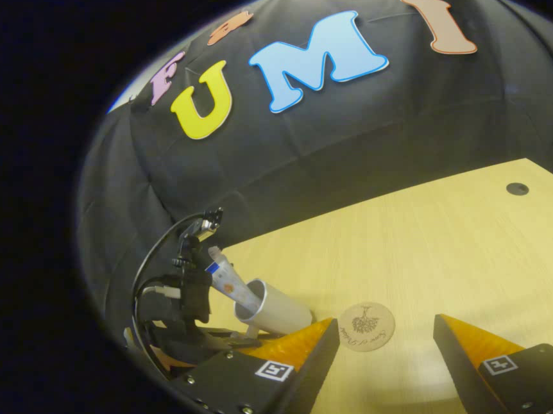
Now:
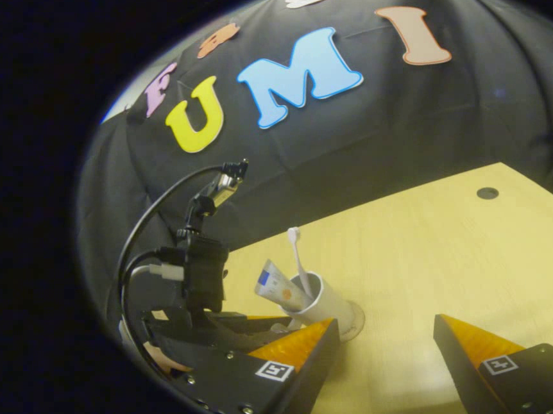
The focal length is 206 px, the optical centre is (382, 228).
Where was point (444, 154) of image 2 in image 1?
[469, 146]
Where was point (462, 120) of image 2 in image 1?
[488, 112]
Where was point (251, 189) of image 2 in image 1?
[257, 179]
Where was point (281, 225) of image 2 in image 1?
[291, 217]
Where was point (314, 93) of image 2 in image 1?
[334, 75]
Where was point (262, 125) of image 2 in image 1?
[273, 109]
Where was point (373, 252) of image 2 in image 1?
[397, 248]
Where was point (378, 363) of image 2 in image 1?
[408, 374]
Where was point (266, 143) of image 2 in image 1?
[278, 128]
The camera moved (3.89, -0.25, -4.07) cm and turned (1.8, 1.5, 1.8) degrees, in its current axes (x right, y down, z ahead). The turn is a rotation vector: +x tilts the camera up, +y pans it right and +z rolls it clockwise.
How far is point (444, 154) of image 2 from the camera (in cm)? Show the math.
In image 1: (469, 146)
Lens distortion: too large to triangulate
Depth ≈ 55.6 cm
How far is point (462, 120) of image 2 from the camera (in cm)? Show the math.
In image 1: (488, 112)
Lens distortion: too large to triangulate
Depth ≈ 48.3 cm
